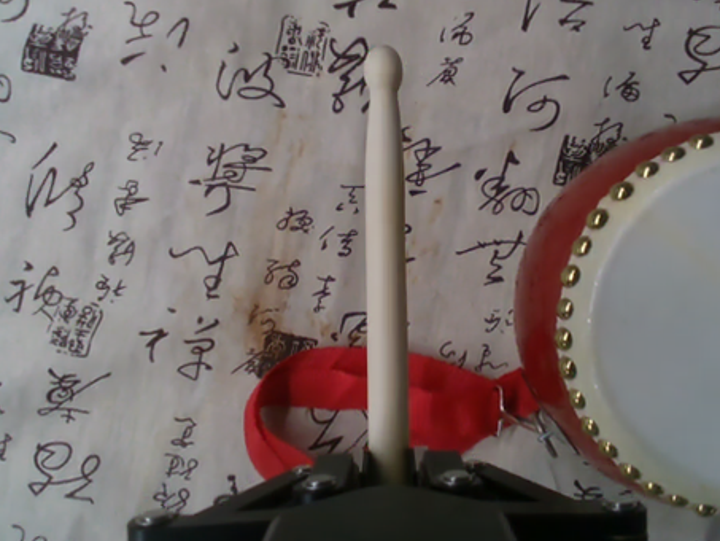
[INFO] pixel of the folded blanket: No folded blanket visible
